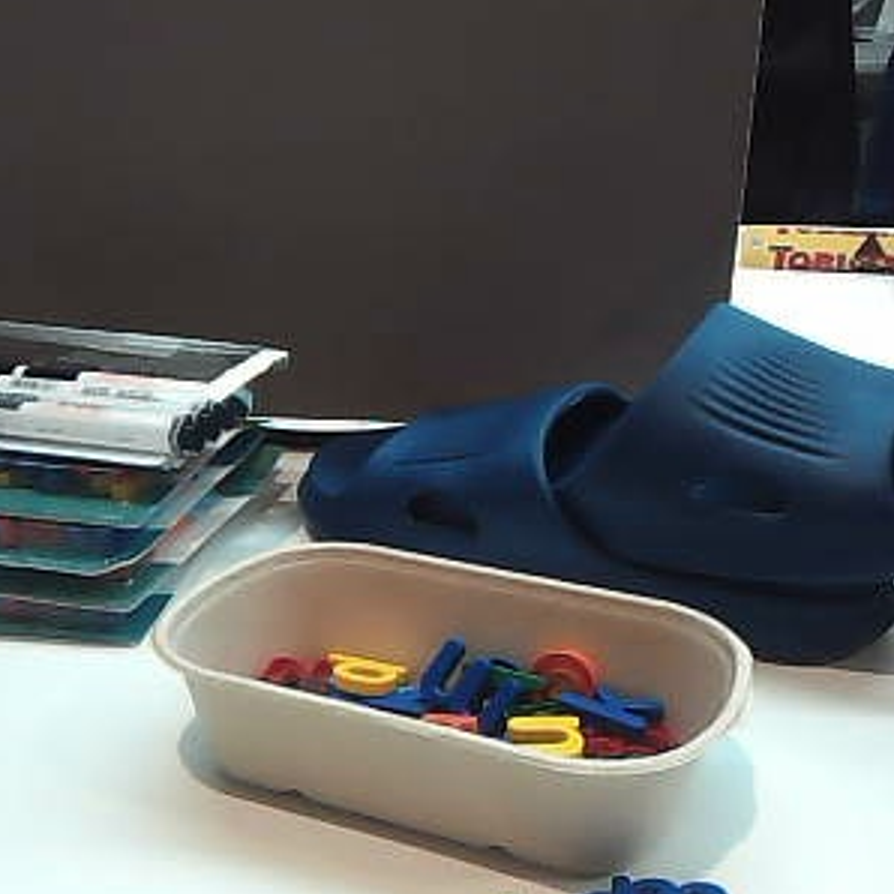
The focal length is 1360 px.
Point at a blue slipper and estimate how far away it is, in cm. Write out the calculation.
Location: (781, 460)
Edges: (778, 580), (858, 360)
Size in pixels = √((858 − 778)² + (580 − 360)²) = 234 px
Real size ≈ 9.4 cm
Distance = focal length × real size ÷ size in pixels = 1360 × 9.4 ÷ 234 = 54.6 cm
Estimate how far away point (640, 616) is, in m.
0.467
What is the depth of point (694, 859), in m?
0.414
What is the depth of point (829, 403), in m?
0.514
